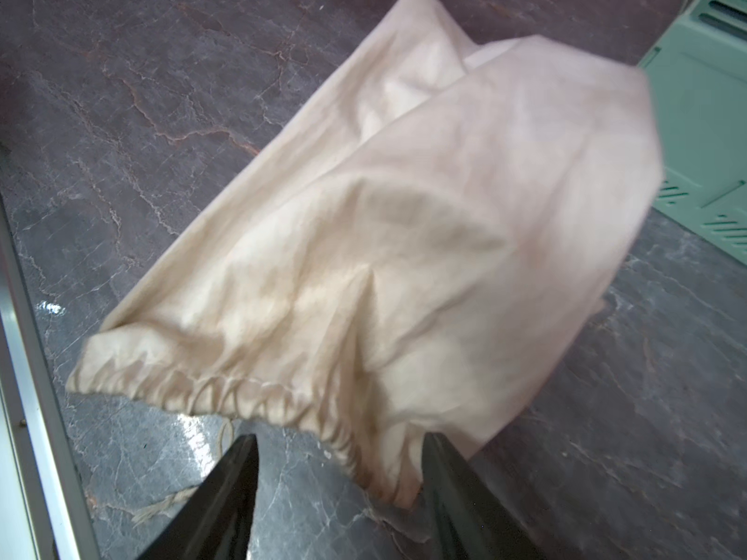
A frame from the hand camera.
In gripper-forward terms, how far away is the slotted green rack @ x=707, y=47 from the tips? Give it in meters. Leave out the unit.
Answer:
0.127
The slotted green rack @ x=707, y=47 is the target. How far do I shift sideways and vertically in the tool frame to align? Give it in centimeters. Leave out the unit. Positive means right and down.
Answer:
[18.5, -11.3]
